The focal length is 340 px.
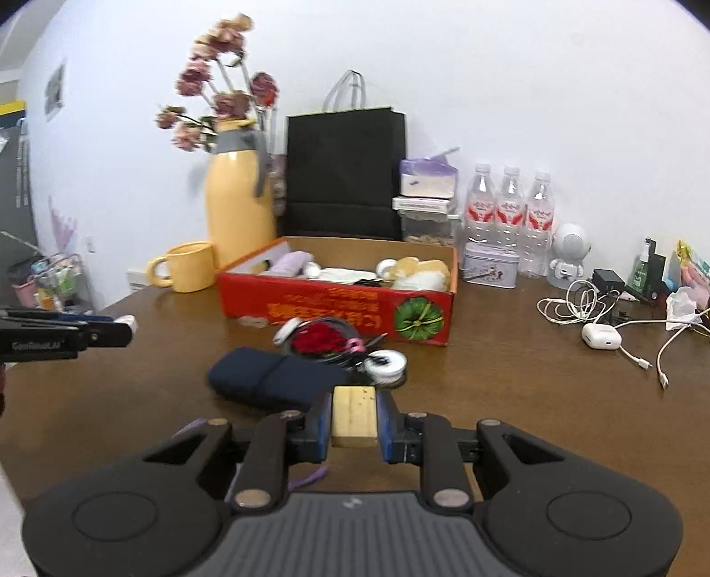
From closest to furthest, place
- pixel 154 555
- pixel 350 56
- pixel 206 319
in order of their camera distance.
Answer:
pixel 154 555 < pixel 206 319 < pixel 350 56

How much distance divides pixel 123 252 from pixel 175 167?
55.0 cm

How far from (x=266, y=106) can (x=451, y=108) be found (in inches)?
14.59

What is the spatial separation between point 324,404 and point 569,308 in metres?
0.50

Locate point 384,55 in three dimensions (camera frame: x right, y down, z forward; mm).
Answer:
(64, -522, 620)

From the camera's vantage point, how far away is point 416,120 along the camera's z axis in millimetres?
655

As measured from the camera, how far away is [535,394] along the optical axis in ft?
0.99

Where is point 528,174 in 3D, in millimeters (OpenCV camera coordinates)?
(354, -241, 602)

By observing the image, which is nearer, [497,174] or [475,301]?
[475,301]

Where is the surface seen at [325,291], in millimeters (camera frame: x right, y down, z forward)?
(-36, 3, 407)

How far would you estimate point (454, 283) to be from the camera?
396mm

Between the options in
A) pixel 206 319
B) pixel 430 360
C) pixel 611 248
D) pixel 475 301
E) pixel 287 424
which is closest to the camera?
pixel 287 424

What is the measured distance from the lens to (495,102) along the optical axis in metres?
0.58

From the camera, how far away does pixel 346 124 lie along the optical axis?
0.61 metres

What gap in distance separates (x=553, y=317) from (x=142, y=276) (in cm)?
140.3

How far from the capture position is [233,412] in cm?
28.6

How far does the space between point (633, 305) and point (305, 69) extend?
0.89m

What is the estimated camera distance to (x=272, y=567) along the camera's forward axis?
0.04 metres

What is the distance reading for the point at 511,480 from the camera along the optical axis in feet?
0.18

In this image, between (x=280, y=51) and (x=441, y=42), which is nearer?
(x=441, y=42)

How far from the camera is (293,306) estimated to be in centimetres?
43.1

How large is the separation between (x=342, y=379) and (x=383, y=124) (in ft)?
1.60

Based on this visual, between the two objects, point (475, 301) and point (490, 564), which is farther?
point (475, 301)
